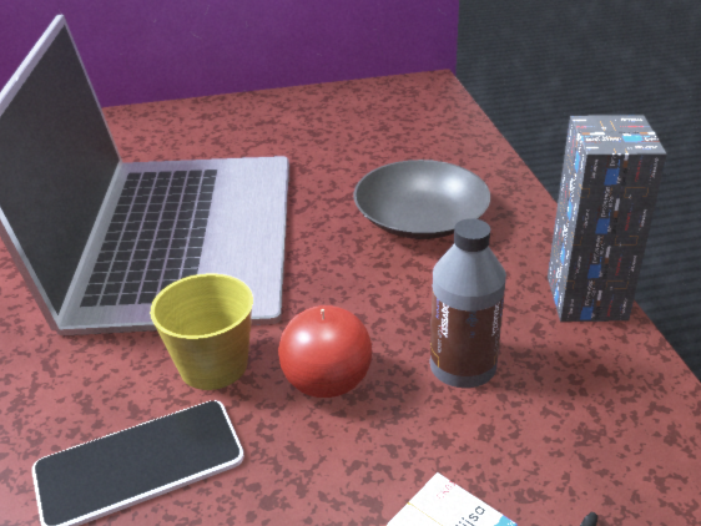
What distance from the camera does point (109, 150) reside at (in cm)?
101.5

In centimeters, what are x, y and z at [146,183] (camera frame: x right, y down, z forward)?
(-25.2, -9.8, 101.1)

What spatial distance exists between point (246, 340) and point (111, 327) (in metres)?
0.158

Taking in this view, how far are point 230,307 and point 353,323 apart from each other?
0.132 m

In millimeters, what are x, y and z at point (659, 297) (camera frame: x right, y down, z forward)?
(726, 81, 1844)

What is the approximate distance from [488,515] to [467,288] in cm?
18.2

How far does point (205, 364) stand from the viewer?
0.712m

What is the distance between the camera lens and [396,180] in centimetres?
98.9

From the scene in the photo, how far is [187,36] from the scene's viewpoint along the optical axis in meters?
1.182

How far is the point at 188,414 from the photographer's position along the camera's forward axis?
0.707 m

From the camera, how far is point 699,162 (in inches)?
91.84

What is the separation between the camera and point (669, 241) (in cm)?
202.1

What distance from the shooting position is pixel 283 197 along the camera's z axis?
3.208 feet

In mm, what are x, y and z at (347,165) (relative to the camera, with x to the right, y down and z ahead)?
(-4, -129, 1060)

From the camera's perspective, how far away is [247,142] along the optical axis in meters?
1.117
